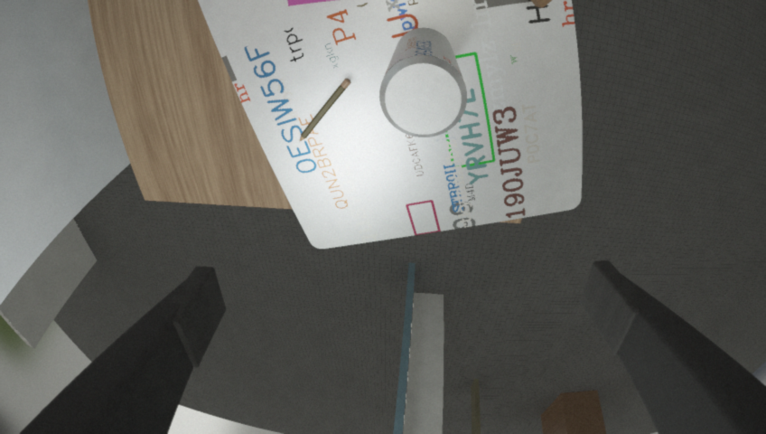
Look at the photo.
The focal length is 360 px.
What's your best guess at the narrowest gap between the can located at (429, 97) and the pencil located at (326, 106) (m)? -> 0.048m
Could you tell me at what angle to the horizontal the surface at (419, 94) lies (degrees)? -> 0°
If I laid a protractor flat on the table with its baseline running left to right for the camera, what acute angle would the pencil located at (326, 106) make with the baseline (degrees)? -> 50°
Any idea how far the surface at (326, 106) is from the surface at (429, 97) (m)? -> 0.169m
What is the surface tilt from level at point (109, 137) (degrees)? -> 90°
